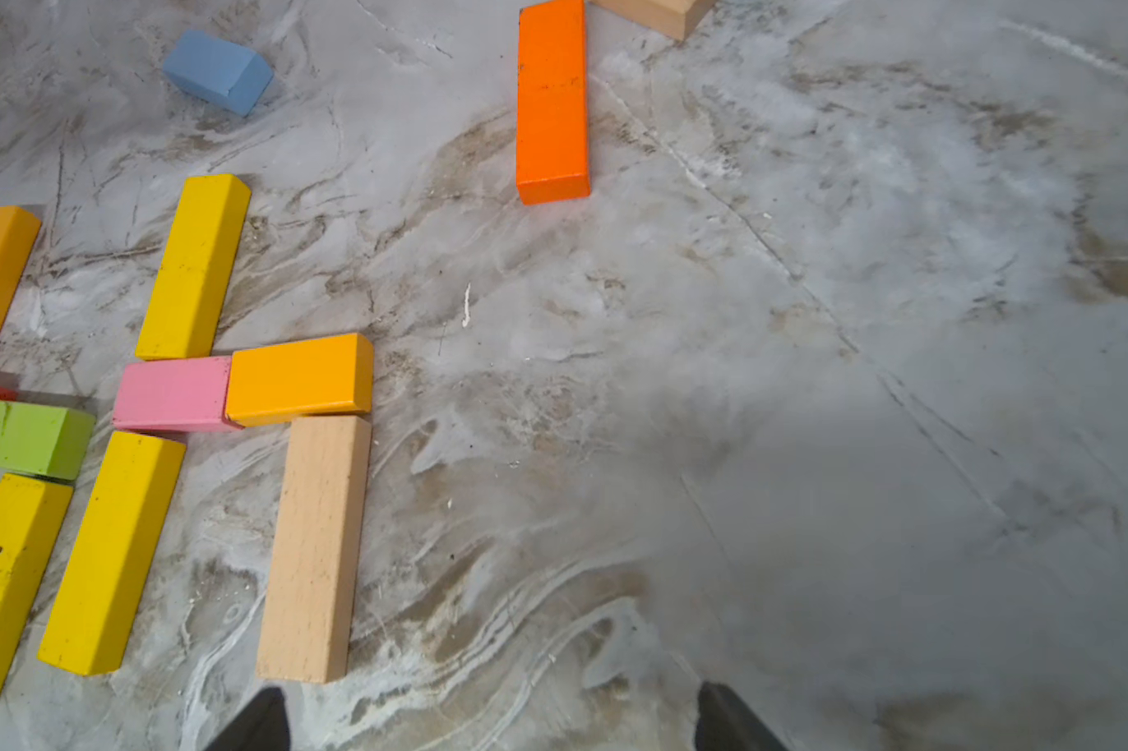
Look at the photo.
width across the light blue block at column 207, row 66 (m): 0.032
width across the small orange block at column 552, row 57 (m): 0.029
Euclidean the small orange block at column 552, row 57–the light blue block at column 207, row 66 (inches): 7.6
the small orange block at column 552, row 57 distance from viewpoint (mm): 236
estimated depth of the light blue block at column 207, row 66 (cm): 29.8
